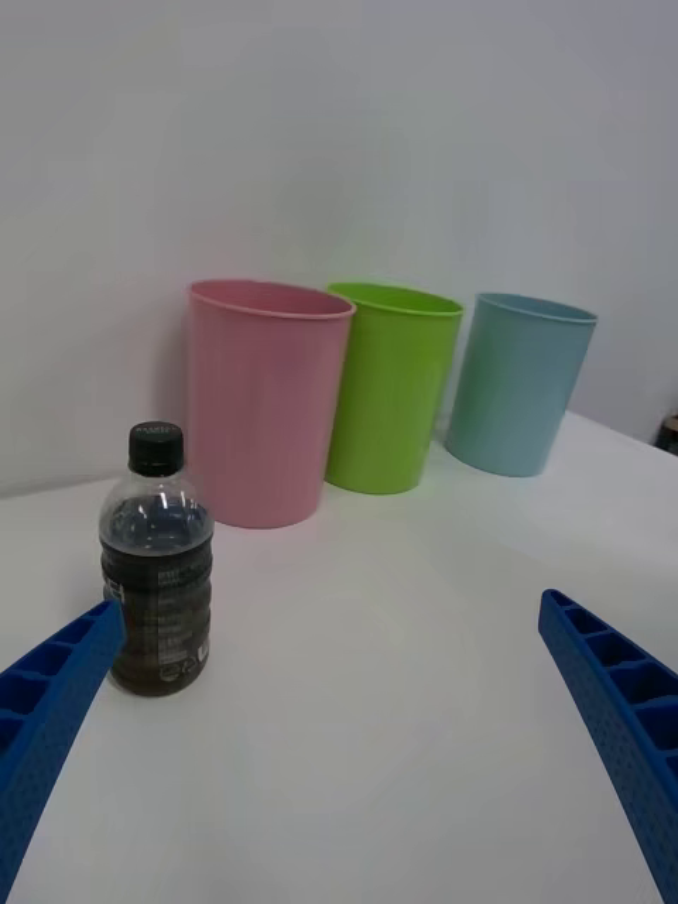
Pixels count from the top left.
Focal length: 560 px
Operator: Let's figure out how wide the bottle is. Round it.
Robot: Somewhere near 7 centimeters.
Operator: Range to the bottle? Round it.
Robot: Depth: 32 centimeters.
